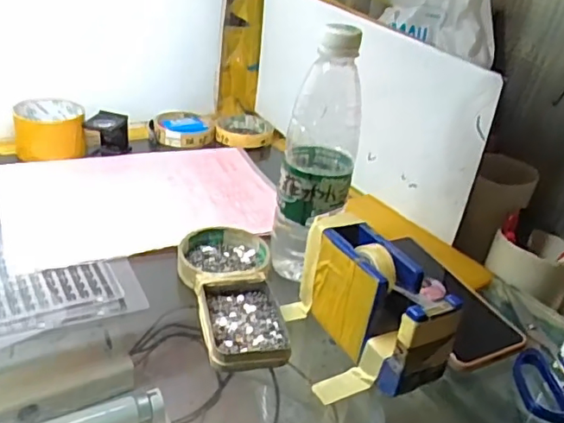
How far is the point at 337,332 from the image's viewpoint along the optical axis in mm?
451

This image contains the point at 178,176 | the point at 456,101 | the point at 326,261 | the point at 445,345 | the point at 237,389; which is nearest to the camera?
the point at 445,345

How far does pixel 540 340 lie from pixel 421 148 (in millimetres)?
233

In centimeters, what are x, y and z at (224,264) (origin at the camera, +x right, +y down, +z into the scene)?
(-5.4, 5.0, 52.9)

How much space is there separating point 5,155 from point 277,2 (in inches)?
16.03

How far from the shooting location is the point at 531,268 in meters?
0.548

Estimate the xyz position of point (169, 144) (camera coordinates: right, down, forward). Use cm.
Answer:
(-15.2, -9.1, 76.4)

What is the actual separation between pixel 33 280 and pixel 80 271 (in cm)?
3.9

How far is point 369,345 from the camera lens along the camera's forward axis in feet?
1.369

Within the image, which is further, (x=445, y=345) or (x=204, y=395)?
(x=204, y=395)

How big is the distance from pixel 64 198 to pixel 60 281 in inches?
6.00

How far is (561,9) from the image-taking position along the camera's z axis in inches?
23.25

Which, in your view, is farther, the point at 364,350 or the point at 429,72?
the point at 429,72

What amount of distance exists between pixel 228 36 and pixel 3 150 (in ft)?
1.189

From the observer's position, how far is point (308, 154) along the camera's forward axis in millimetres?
525

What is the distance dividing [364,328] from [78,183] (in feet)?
1.259

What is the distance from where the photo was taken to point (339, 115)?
47.6 cm

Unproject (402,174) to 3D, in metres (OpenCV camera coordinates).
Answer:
(0.138, -0.042, 0.647)

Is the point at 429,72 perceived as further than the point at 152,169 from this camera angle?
No

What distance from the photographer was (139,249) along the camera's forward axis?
21.02 inches

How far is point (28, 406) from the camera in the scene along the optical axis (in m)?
0.551

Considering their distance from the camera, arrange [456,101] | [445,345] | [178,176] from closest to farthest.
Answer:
[445,345], [456,101], [178,176]

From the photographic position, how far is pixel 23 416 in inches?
21.37
